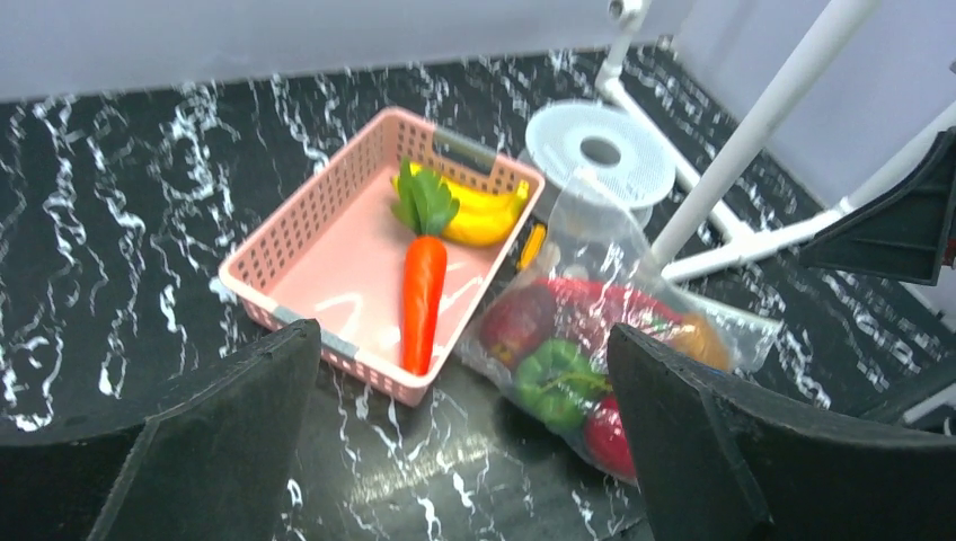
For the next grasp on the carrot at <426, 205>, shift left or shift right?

left

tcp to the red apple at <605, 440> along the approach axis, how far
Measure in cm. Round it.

7 centimeters

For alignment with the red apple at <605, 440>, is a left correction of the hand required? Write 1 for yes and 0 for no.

0

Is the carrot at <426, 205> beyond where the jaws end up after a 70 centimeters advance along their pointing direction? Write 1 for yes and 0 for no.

0

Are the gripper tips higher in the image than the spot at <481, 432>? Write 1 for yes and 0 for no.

1

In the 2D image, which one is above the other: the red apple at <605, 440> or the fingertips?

the fingertips

